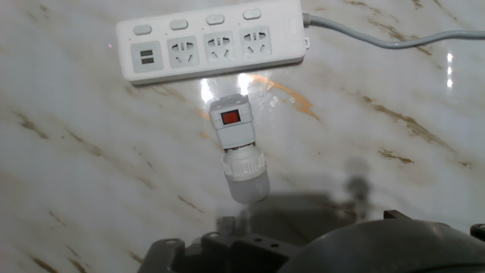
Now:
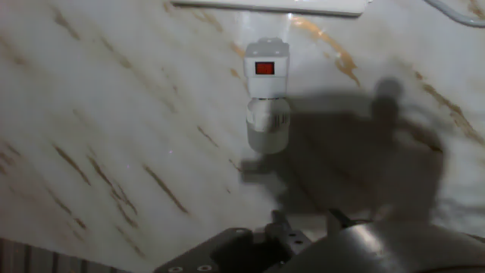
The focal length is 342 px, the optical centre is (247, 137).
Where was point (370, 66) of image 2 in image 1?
[325, 101]
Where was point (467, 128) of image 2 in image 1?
[427, 136]
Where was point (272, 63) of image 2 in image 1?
[236, 111]
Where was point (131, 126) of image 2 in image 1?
[110, 212]
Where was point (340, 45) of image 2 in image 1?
[293, 90]
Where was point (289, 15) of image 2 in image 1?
[242, 74]
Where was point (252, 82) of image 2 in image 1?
[222, 133]
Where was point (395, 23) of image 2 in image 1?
[333, 61]
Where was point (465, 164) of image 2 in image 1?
[438, 169]
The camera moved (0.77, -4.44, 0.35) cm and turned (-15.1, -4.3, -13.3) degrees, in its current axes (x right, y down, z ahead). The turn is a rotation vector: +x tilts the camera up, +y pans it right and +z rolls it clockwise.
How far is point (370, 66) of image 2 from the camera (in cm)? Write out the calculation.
Same point in image 1: (325, 101)
Lens distortion: small
Without the rotation = (325, 101) rotated by (15.1, 4.3, 13.3) degrees = (376, 28)
Parallax in y = 28 − 66 = -38 px
Pixels from centre = 28 − 137 = -109 px
Depth = (focal length × move down − pixels from centre × move ahead) / parallax = (342 × (-4.44) − (-109) × 0.35) / (-38) = (-1518.48 − (-38.15)) / (-38) = -1480.33 / (-38) = 39.0 cm
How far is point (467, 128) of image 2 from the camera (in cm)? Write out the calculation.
Same point in image 1: (427, 136)
Lens distortion: small
Without the rotation = (427, 136) rotated by (15.1, 4.3, 13.3) degrees = (471, 91)
Parallax in y = 91 − 128 = -37 px
Pixels from centre = 91 − 137 = -46 px
Depth = (focal length × move down − pixels from centre × move ahead) / parallax = (342 × (-4.44) − (-46) × 0.35) / (-37) = (-1518.48 − (-16.1)) / (-37) = -1502.38 / (-37) = 40.6 cm
